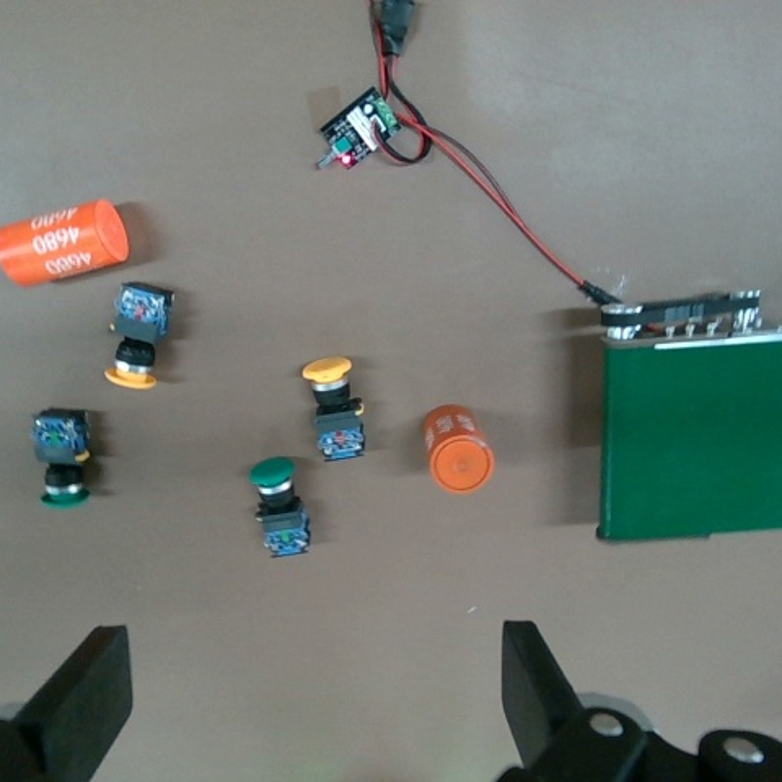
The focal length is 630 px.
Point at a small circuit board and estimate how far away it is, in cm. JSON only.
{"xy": [352, 134], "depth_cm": 45.8}
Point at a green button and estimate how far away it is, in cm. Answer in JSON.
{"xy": [274, 471], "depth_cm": 51.6}
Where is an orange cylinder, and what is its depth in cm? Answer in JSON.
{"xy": [56, 245], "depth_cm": 44.3}
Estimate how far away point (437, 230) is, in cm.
48.2
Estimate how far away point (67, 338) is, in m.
0.513
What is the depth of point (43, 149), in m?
0.471
